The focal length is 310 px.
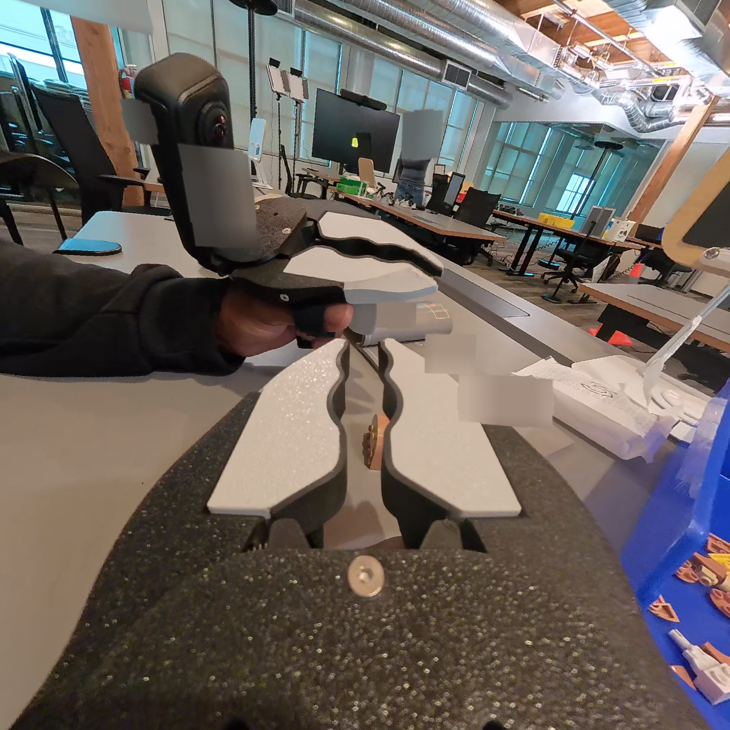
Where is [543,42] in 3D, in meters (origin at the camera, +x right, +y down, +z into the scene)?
(2.636, -4.759, 4.523)

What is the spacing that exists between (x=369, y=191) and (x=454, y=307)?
3.616 meters

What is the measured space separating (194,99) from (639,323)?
6.080 ft

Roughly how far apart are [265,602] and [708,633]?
25.2 centimetres

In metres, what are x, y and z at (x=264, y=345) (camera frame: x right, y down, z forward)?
(-0.082, -0.016, 0.249)

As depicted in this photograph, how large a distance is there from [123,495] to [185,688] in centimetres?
17.4

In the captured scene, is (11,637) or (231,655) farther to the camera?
(11,637)

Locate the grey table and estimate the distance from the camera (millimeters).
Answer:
(99, 434), 198 millimeters

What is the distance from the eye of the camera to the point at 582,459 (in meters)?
0.261

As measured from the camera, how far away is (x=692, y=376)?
1.789 meters

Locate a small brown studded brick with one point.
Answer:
[375, 440]

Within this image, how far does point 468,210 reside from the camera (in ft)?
10.013

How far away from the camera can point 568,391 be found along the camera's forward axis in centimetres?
29.4

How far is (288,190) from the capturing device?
4.144 meters

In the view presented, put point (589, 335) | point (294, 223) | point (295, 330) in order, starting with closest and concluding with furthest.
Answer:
point (294, 223)
point (295, 330)
point (589, 335)

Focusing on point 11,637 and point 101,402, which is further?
point 101,402

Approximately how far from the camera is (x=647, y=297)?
1519mm

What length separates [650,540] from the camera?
5.31 inches

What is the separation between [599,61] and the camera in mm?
4756
